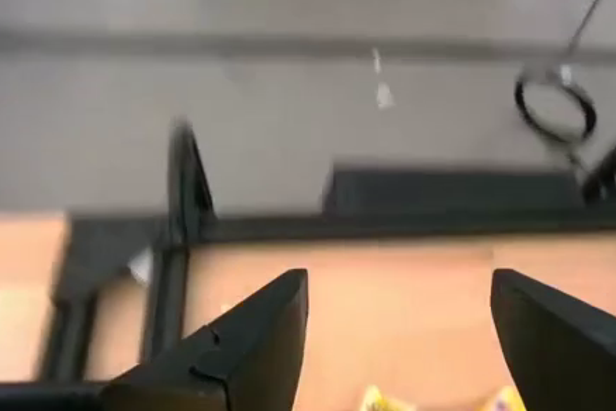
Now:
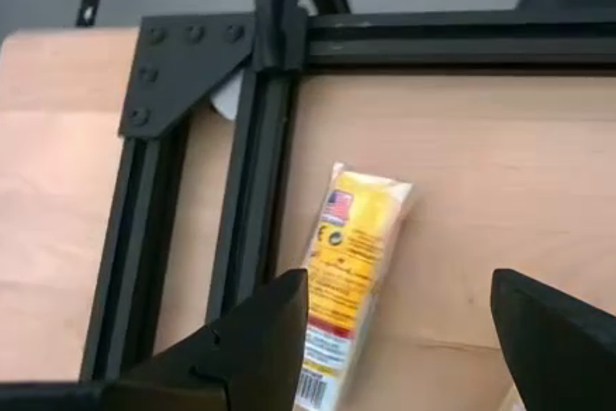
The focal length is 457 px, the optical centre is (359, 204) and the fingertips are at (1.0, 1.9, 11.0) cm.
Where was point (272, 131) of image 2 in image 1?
[176, 287]
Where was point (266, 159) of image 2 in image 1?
[173, 306]
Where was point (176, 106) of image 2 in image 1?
[100, 274]
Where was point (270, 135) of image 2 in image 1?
[175, 290]
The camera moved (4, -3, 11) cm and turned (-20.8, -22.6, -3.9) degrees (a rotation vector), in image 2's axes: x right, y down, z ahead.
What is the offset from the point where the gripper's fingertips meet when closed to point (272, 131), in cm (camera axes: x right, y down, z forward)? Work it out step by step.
In image 1: (176, 287)
Lens distortion: small
With the camera's turn undone = (176, 287) rotated by (20.8, 22.6, 3.9) degrees = (367, 111)
Parallax in x = 367 - 272 = 95 px
Pixels from centre = 367 - 359 = 8 px
Depth = (focal length * move right - pixels from centre * move ahead) / parallax = (457 * 4 - 8 * 11) / 95 = (1828 - 88) / 95 = 1740 / 95 = 18.3 cm
Right of the camera = (x - centre x) * depth / focal length = (272 - 359) * 18.3 / 457 = -3.5 cm
Down from the camera = (y - centre y) * depth / focal length = (131 - 204) * 18.3 / 457 = -2.9 cm
Offset = (right, down, depth) - fingertips = (-3.5, -2.9, 18.3) - (1.0, 1.9, 11.0) = (-4.5, -4.8, 7.3) cm
Between the fingers? no
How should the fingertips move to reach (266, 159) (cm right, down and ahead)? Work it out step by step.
In image 1: (173, 306)
Lens distortion: small
With the camera's turn undone = (173, 306) rotated by (20.8, 22.6, 3.9) degrees = (365, 129)
Parallax in x = 365 - 266 = 99 px
Pixels from centre = 365 - 359 = 6 px
Depth = (focal length * move right - pixels from centre * move ahead) / parallax = (457 * 4 - 6 * 11) / 99 = (1828 - 66) / 99 = 1762 / 99 = 17.8 cm
Right of the camera = (x - centre x) * depth / focal length = (266 - 359) * 17.8 / 457 = -3.6 cm
Down from the camera = (y - centre y) * depth / focal length = (159 - 204) * 17.8 / 457 = -1.8 cm
Offset = (right, down, depth) - fingertips = (-3.6, -1.8, 17.8) - (1.0, 1.9, 11.0) = (-4.6, -3.7, 6.8) cm
Between the fingers? no
